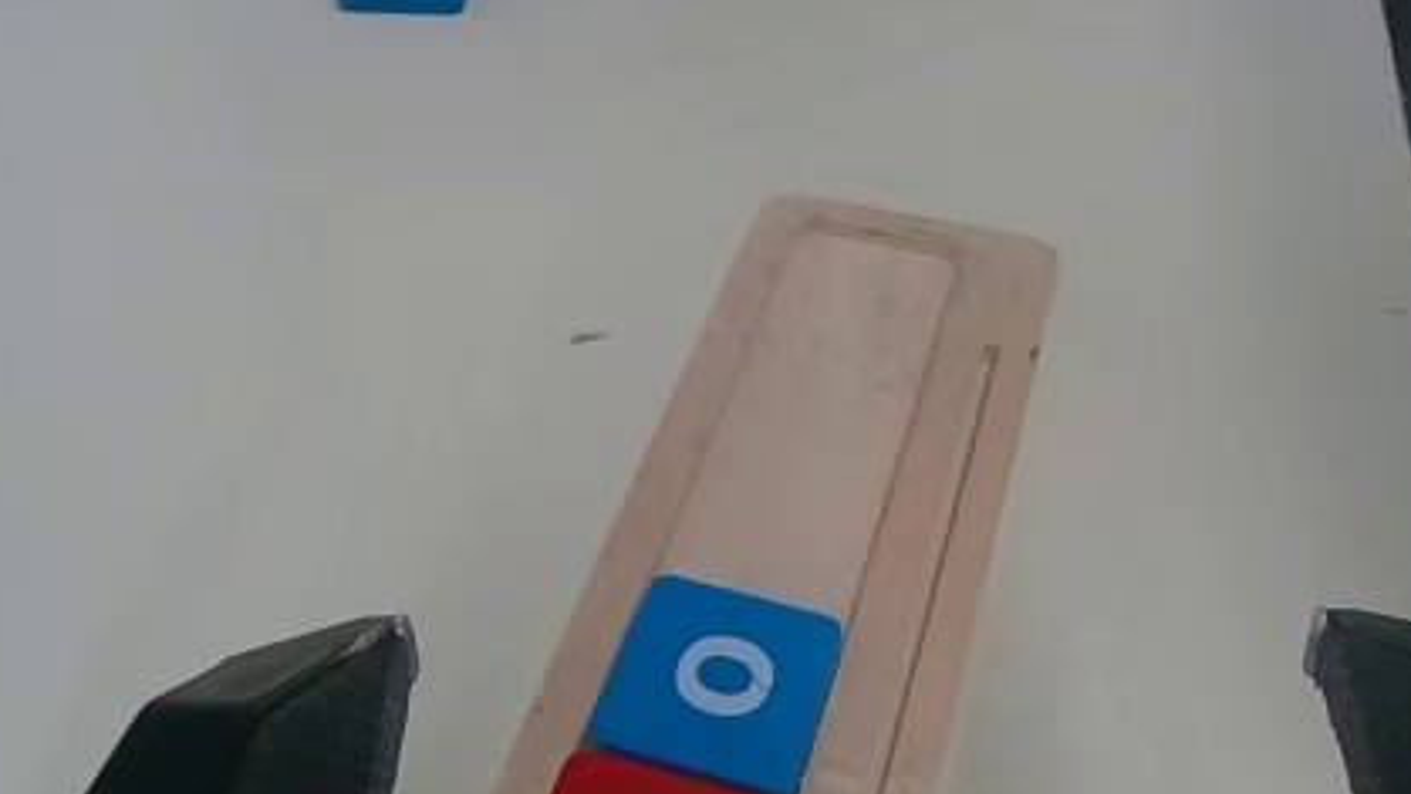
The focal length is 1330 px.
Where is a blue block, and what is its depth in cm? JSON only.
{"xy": [717, 687], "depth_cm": 17.2}
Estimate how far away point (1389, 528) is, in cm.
20.0
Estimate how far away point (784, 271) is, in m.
0.231
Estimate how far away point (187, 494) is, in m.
0.208
